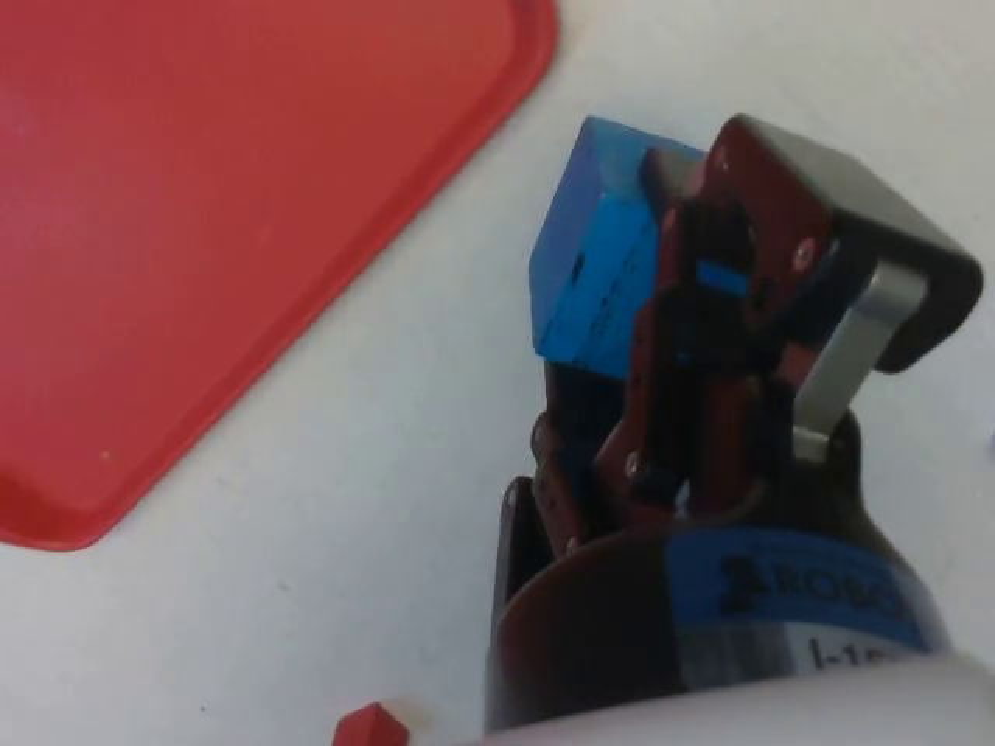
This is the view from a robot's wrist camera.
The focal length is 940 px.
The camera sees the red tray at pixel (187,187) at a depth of 36.7 centimeters.
